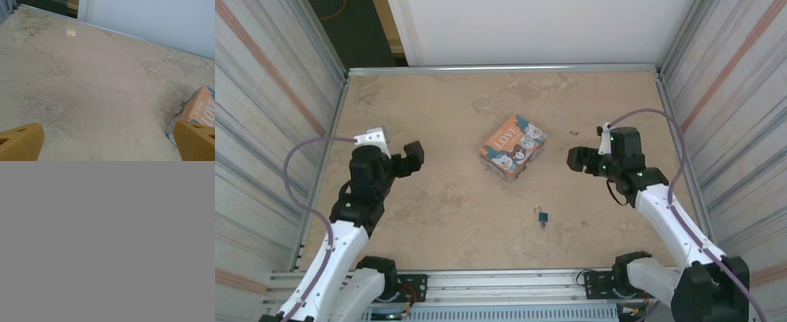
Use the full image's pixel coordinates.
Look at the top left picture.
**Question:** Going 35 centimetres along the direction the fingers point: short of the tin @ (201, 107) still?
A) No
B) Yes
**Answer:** A)

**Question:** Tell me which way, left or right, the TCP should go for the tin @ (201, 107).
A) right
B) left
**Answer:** A)

